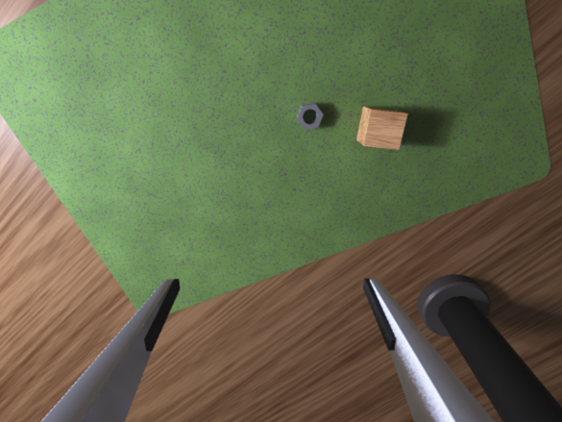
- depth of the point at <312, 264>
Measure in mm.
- Roughly 450 millimetres from the viewpoint.
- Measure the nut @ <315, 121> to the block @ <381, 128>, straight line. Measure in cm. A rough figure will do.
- It's about 7 centimetres.
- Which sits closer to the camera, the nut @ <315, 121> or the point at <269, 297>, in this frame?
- The nut @ <315, 121> is closer to the camera.
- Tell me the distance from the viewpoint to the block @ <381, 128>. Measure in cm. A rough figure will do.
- Approximately 34 centimetres.
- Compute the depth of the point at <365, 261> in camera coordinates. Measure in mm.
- Around 447 millimetres.
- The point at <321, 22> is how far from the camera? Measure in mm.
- Depth: 341 millimetres.
